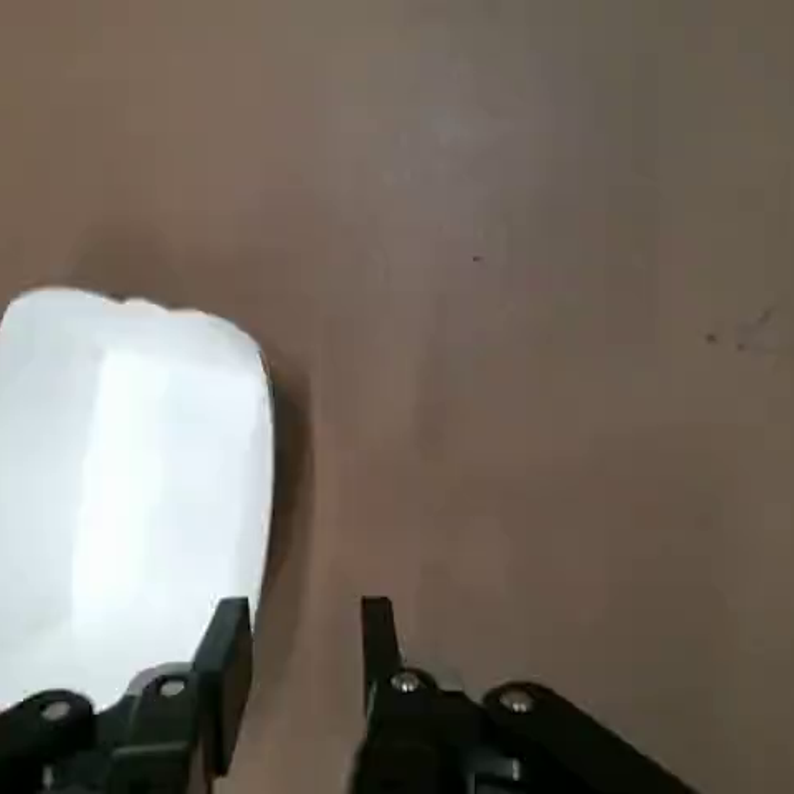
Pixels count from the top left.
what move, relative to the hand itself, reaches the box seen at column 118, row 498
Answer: It's 8.1 centimeters left, 0.4 centimeters up and 9.8 centimeters forward.
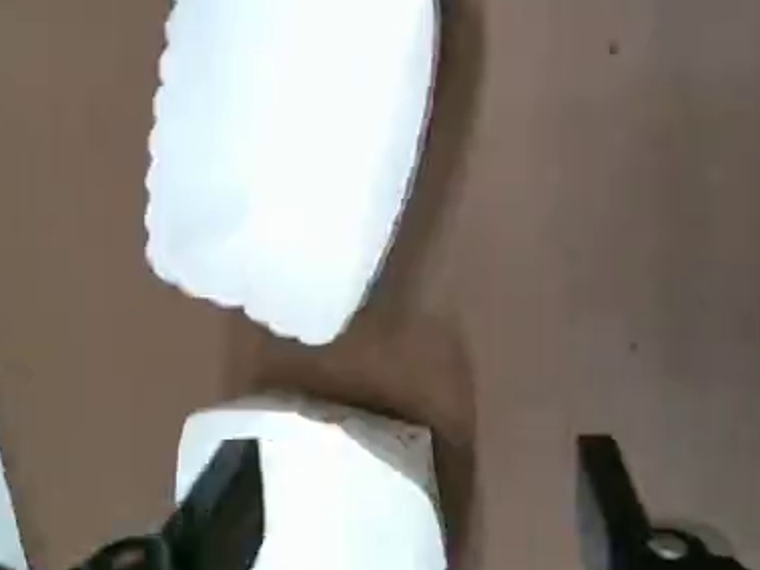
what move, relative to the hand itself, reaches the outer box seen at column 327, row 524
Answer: It's 4.3 centimeters left, 8.2 centimeters down and 11.6 centimeters forward.
